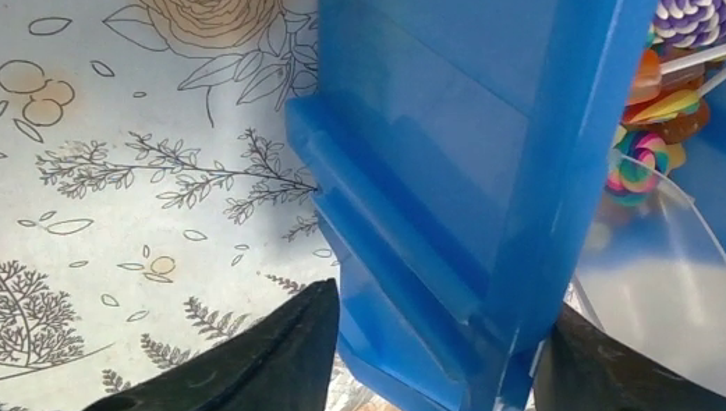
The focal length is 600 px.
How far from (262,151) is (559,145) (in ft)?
0.41

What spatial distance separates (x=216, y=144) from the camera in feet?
0.61

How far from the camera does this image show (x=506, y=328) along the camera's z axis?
0.11 meters

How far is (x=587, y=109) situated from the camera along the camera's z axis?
0.263ft

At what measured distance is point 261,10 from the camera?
0.559 feet

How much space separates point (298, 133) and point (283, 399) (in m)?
0.10

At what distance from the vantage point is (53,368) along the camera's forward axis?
0.674 ft

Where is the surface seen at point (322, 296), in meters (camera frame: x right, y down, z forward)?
(-0.008, 0.019, 0.130)

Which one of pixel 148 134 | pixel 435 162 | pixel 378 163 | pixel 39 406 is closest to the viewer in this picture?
pixel 435 162

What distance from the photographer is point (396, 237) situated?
0.445 feet

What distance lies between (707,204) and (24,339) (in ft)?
0.78

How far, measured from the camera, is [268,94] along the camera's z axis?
0.609 ft

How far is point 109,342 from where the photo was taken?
0.21m

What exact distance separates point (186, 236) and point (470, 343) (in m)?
0.11

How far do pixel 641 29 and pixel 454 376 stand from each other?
0.08 meters

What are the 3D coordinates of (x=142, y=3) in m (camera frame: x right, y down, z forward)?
(-0.053, -0.050, 0.156)

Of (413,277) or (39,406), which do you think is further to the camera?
(39,406)

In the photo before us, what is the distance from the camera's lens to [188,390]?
83mm

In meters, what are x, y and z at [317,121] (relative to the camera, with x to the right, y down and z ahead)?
(-0.012, -0.023, 0.171)

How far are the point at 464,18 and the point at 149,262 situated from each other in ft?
0.45

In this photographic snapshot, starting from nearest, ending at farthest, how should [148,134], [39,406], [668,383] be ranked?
1. [668,383]
2. [148,134]
3. [39,406]

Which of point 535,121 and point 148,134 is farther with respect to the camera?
point 148,134

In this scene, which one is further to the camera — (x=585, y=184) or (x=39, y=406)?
(x=39, y=406)
